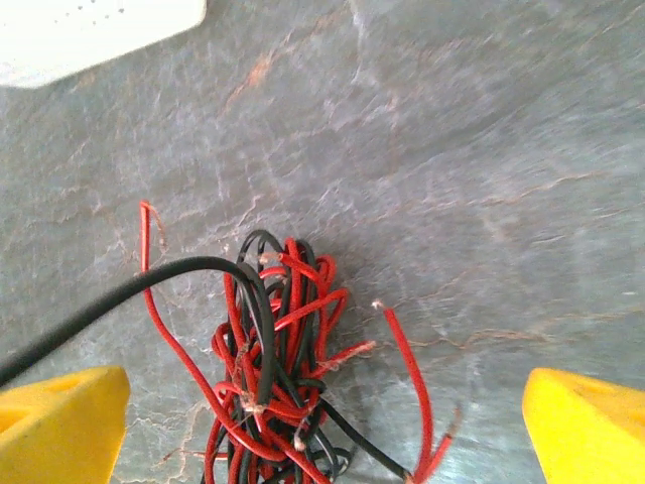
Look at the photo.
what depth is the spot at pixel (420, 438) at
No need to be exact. ~7 inches
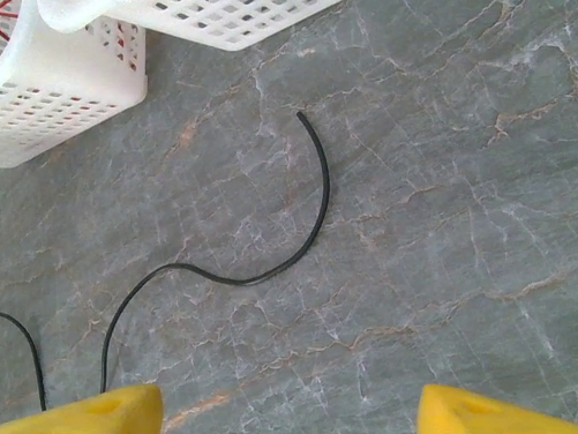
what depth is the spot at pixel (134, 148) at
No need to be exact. ~13 inches
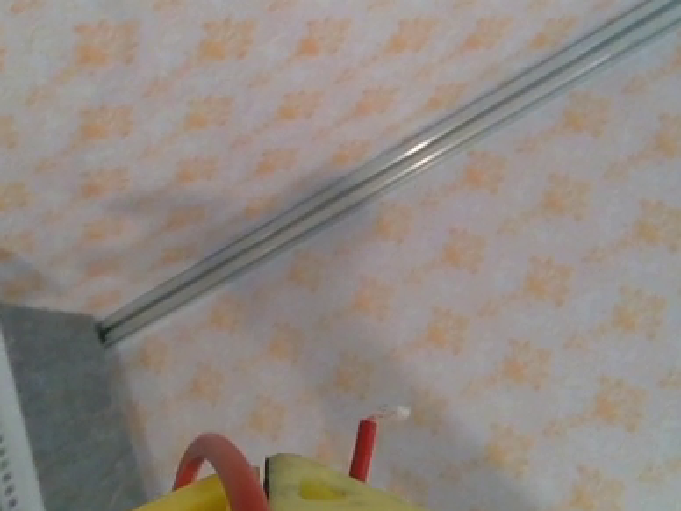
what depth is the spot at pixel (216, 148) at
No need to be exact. ~26 inches
